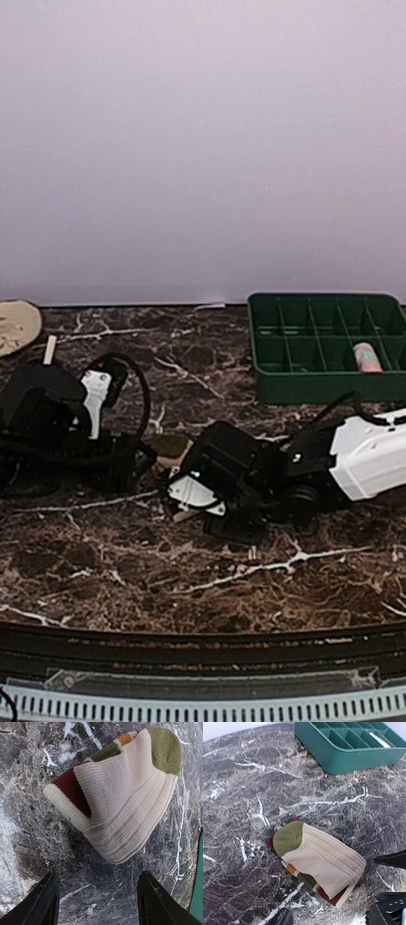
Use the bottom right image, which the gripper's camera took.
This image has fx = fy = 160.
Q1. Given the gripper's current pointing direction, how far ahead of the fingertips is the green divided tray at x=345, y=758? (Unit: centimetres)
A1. 27.6 centimetres

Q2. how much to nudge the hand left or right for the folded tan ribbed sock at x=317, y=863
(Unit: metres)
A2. 0.017 metres left

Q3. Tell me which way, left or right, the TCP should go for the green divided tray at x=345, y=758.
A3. Right

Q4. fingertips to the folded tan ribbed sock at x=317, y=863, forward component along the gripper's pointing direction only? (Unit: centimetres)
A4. 13.4 centimetres

